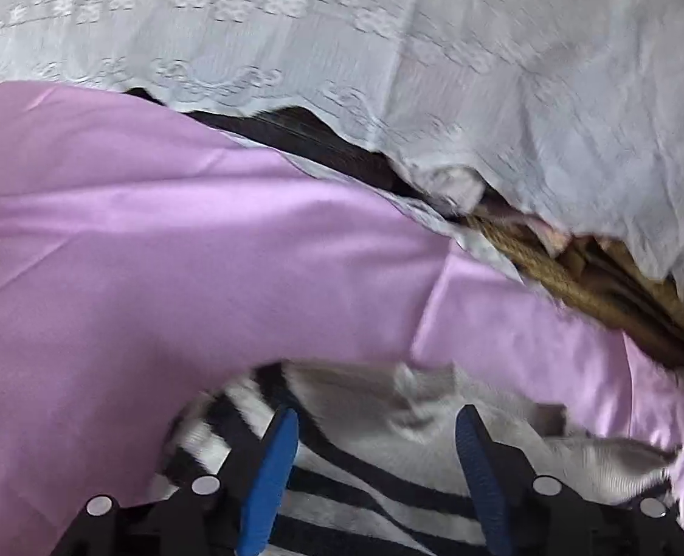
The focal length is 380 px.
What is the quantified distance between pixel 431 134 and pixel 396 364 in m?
0.294

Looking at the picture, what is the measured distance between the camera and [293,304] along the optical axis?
0.249 meters

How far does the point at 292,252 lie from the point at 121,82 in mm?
387

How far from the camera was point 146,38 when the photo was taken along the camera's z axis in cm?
36.3

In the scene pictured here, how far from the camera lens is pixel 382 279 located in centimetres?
28.9

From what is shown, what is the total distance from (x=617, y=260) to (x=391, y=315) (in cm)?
39.8

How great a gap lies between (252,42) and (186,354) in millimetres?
373

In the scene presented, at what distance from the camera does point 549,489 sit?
0.064m

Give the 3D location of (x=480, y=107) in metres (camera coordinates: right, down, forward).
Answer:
(0.154, -0.202, 0.383)

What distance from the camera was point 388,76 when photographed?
15.44 inches

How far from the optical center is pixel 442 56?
366mm

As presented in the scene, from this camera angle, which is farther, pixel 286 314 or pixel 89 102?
pixel 89 102

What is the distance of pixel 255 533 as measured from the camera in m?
0.067

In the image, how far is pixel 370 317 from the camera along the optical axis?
26.3 cm

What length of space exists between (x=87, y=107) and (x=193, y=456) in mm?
370

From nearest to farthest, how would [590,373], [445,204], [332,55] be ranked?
[590,373], [332,55], [445,204]

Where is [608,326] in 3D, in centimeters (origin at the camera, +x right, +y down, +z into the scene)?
(40.6, 6.3, 46.4)

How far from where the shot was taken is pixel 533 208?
419 millimetres

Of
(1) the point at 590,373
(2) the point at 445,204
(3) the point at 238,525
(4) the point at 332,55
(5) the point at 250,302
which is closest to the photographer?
(3) the point at 238,525

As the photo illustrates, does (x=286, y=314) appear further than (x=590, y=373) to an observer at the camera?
No

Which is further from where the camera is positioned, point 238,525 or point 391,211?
point 391,211

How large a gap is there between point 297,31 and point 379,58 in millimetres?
102

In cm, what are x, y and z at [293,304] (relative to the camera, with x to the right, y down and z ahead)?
(-3.2, 1.7, 24.9)
